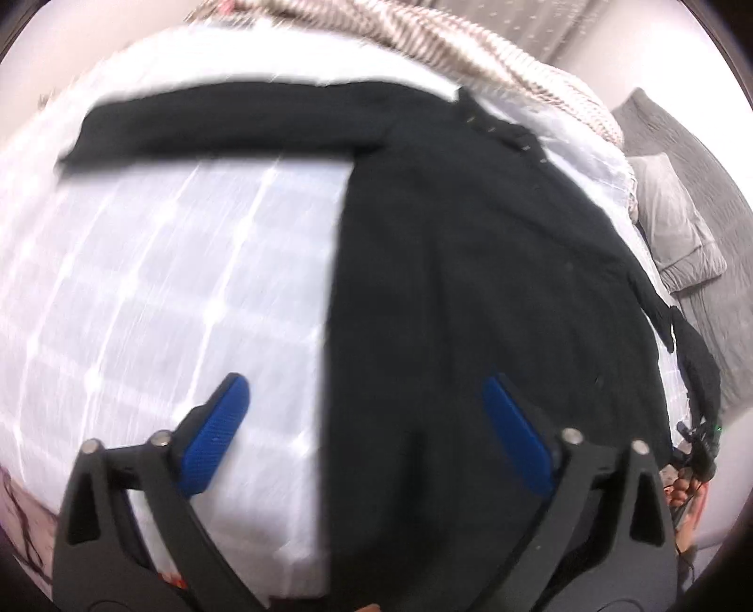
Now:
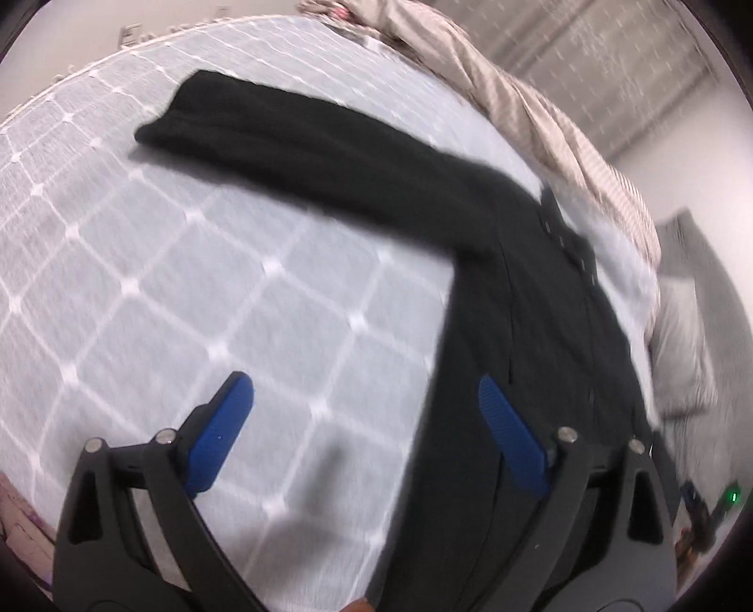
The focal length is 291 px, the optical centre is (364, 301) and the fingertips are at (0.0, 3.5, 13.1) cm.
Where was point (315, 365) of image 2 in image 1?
[204, 281]
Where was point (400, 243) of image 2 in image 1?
[287, 159]
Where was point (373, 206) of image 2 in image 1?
[252, 138]
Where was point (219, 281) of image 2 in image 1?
[125, 242]
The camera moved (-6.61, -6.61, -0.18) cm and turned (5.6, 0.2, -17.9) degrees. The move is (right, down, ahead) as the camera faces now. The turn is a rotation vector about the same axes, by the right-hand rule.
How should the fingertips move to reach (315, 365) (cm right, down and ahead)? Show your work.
Match in image 1: (204, 281)
Lens distortion: too large to triangulate
Estimated depth ≈ 16.7 cm
Right of the camera ≈ -2.9 cm
Down from the camera ≈ 3.8 cm
From the fingertips = (right, down, depth) - fingertips = (-2.9, 3.8, 16.7) - (0.0, 3.5, 13.1) = (-2.9, 0.3, 3.6) cm
Is that point where the fingertips would close? no
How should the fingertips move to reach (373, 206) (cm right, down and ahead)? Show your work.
Match in image 1: (252, 138)
Lens distortion: too large to triangulate
Estimated depth ≈ 23.1 cm
Right of the camera ≈ 0.7 cm
Down from the camera ≈ -7.8 cm
From the fingertips = (right, down, depth) - fingertips = (0.7, -7.8, 23.1) - (0.0, 3.5, 13.1) = (0.7, -11.3, 10.0) cm
Is that point where the fingertips would close? no
